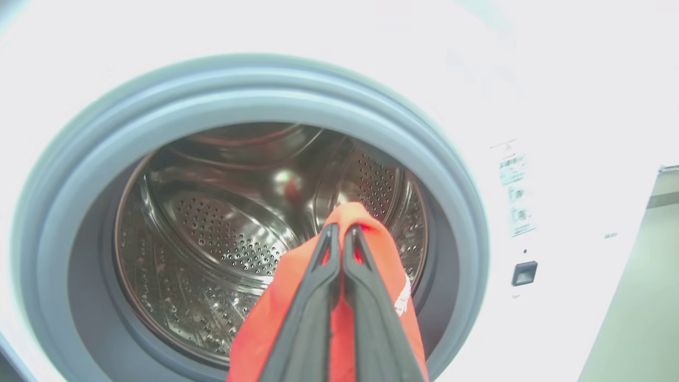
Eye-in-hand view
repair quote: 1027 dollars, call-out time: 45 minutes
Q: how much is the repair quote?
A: 1027 dollars
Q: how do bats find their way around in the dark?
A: many bats make high-pitched sounds and listen for the echoes.
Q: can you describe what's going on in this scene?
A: a dark gripper is holding a bright orange-red cloth in front of the open round drum of a white washing machine. the drum is shiny metal with lots of small holes, and there's a grey rubber seal around the opening. a label is stuck on the front of the machine, and a pale floor shows at the right.
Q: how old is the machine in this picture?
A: can't tell from the photo
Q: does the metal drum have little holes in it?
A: yes, lots of them
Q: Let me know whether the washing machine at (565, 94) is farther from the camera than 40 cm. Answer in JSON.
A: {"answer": false}
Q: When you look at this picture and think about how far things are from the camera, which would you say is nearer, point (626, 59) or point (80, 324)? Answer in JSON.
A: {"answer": "point (626, 59)"}
